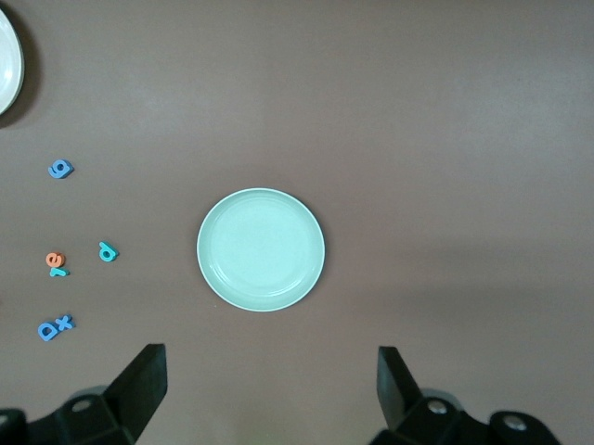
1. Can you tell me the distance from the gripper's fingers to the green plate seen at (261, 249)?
Approx. 41.9 cm
